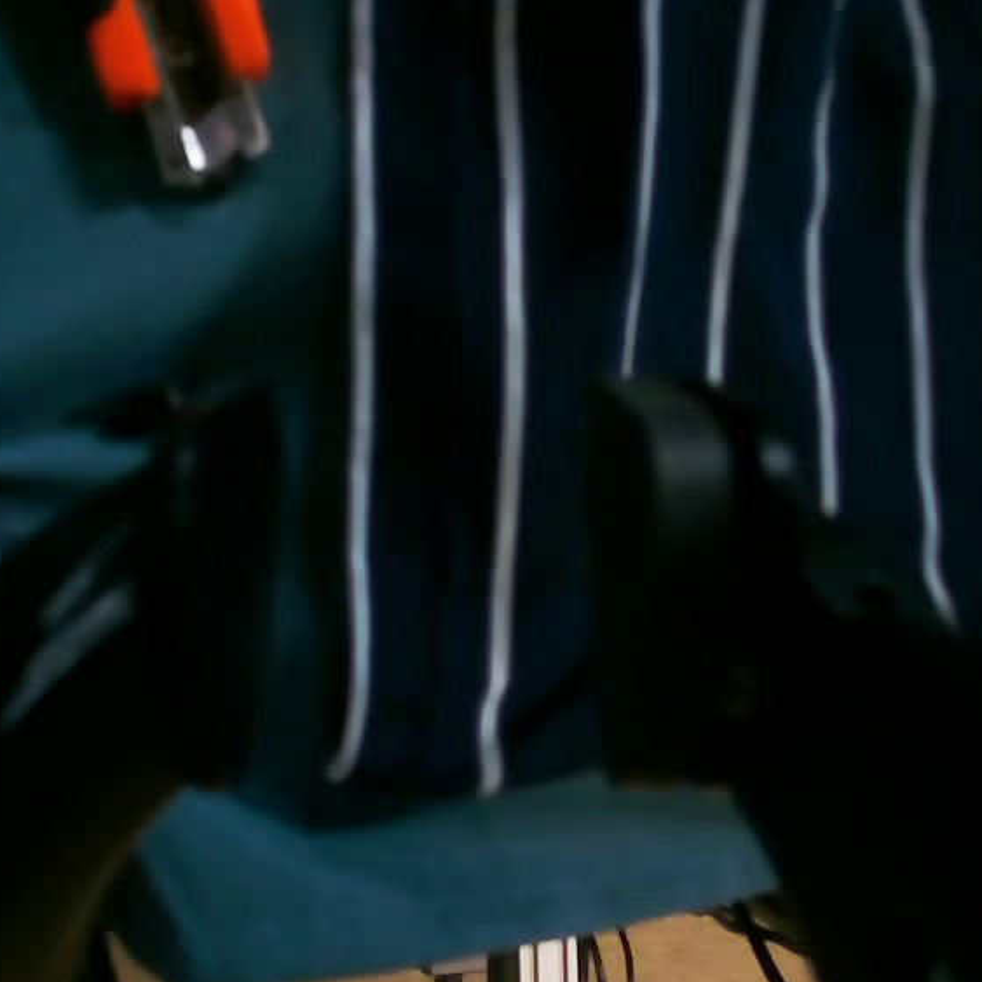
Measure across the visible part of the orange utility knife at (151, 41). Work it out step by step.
True size ≈ 2.9 cm
Opposite edges: (90, 48), (265, 30)
Apparent size = √((265 - 90)² + (48 - 30)²) = 176 px
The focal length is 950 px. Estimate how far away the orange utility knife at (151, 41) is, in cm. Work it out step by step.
Depth = focal length × true size / apparent size = 950 × 2.9 / 176 = 15.7 cm
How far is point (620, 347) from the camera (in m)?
0.190
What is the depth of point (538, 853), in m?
0.186
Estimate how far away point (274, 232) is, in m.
0.173
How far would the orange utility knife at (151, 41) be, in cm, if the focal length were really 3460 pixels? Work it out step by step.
Depth = focal length × true size / apparent size = 3460 × 2.9 / 176 = 57.0 cm
